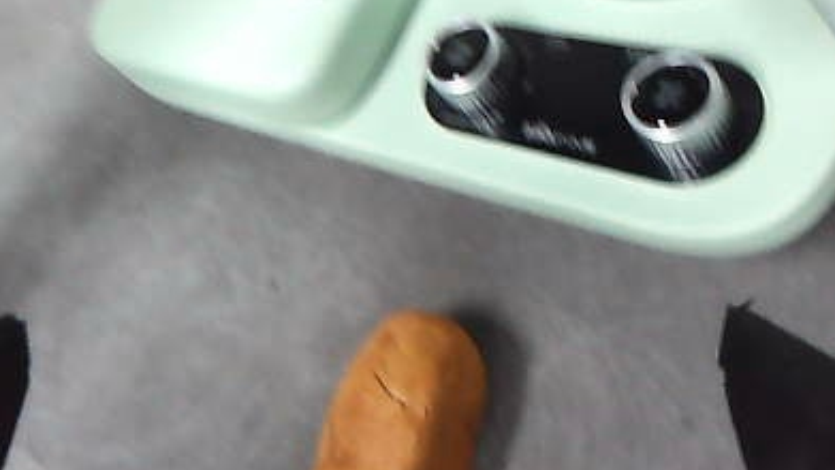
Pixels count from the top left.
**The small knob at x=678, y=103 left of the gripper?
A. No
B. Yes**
A

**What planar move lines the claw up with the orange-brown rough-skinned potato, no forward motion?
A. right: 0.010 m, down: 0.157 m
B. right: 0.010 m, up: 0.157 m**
A

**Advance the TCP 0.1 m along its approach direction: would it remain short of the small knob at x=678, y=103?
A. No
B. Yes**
B

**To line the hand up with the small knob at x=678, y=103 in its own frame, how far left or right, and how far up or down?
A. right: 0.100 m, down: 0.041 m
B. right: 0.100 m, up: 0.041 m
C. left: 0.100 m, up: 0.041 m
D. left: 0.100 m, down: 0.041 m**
A

